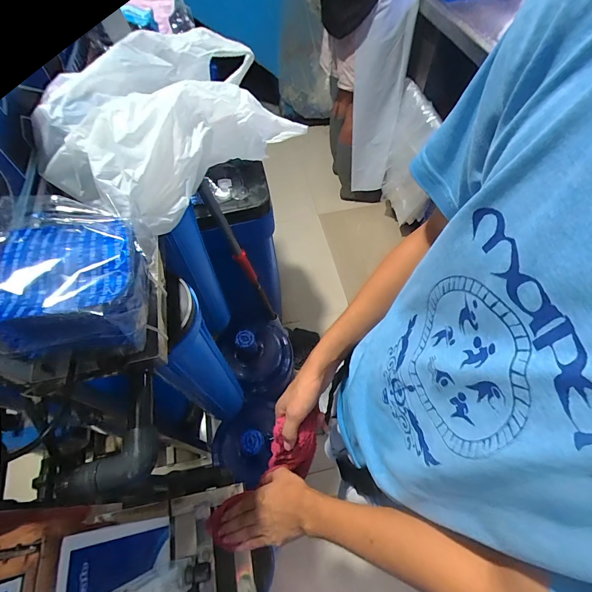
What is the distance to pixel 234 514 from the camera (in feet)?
1.685

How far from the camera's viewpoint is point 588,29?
0.175 metres

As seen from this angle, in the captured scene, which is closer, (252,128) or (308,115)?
(252,128)

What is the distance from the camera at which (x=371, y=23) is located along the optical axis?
1280 millimetres

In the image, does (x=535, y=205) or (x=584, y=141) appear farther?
(x=535, y=205)

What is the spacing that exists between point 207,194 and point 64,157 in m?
0.318

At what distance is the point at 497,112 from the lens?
234 mm

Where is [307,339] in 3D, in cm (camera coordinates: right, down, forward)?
(5.1, 18.8, 145.6)

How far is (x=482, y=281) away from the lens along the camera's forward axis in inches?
9.16

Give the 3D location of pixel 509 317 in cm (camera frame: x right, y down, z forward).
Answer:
(13.7, 1.4, 21.4)

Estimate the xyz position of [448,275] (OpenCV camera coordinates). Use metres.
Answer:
(0.124, -0.017, 0.271)

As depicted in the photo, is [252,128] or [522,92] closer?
[522,92]

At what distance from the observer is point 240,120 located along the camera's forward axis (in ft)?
1.506

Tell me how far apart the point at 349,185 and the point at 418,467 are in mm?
1791

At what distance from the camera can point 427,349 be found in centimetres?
30.9

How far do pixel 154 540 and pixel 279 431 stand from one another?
23.8cm

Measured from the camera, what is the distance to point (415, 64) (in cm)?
142.2

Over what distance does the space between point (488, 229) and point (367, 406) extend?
0.243m

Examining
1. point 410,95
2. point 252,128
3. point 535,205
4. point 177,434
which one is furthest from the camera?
point 410,95

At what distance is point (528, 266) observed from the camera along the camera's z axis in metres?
0.195

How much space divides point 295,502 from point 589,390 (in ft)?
1.284

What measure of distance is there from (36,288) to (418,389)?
33.4 centimetres

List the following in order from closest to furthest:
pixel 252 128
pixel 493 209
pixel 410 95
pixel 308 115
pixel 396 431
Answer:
pixel 493 209
pixel 396 431
pixel 252 128
pixel 410 95
pixel 308 115
